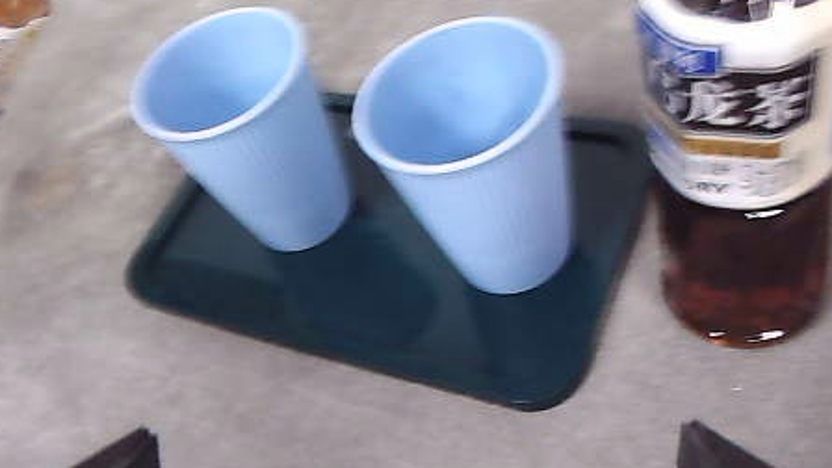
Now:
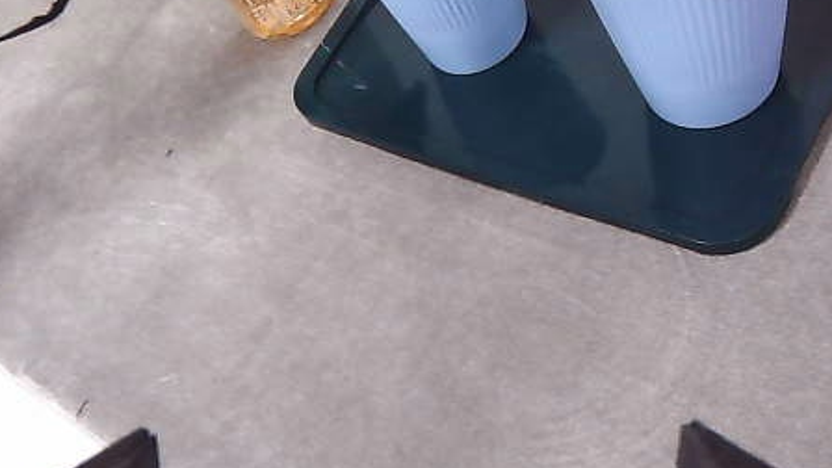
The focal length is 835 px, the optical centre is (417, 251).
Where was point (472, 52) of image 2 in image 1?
[300, 232]
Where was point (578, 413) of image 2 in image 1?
out of view
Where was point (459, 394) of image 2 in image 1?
out of view
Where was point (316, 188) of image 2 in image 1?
[150, 372]
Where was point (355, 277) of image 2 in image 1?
[193, 462]
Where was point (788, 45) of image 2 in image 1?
[576, 217]
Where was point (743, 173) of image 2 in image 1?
[549, 334]
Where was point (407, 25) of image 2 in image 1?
[235, 211]
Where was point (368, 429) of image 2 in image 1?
out of view
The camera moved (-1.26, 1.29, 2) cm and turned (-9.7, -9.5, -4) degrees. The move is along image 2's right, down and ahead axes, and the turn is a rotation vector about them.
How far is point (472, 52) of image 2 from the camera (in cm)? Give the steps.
Same point in image 1: (300, 232)
Lens distortion: small
Without the rotation = (300, 232) rotated by (9.7, 9.5, 4) degrees = (445, 86)
Disparity in y = 86 - 52 = 34 px
Pixels from centre = 86 - 251 = -165 px
Depth = (focal length * move down - pixels from centre * move ahead) / disparity = (835 * 1.29 - (-165) * 2) / 34 = (1077.15 - (-330)) / 34 = 1407.15 / 34 = 41.4 cm
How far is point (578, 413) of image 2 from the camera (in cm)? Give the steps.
Same point in image 1: out of view, so can't triangulate
Depth by eye: about 32.8 cm
